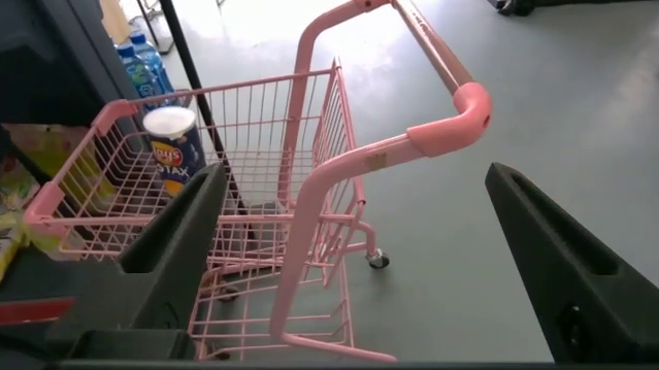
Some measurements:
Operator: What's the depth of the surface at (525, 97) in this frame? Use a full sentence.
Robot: In this image, the depth of the surface at (525, 97) is roughly 1.86 meters.
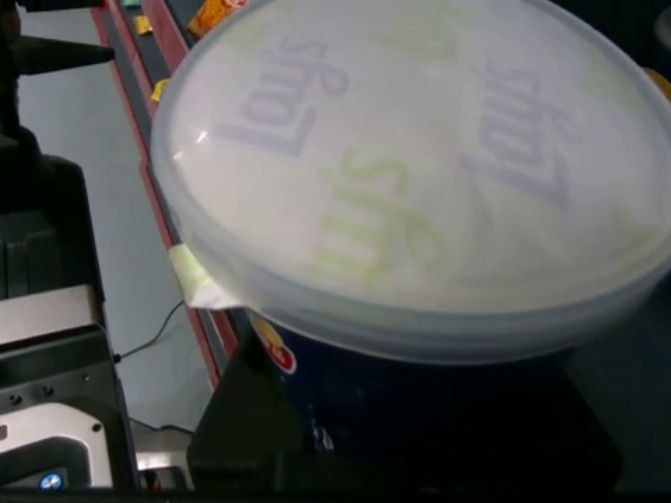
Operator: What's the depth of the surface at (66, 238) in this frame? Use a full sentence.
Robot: In this image, the depth of the surface at (66, 238) is roughly 0.51 meters.
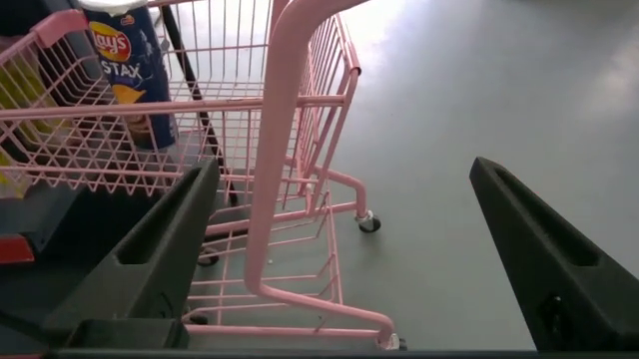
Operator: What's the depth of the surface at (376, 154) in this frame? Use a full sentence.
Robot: In this image, the depth of the surface at (376, 154) is roughly 1.32 meters.
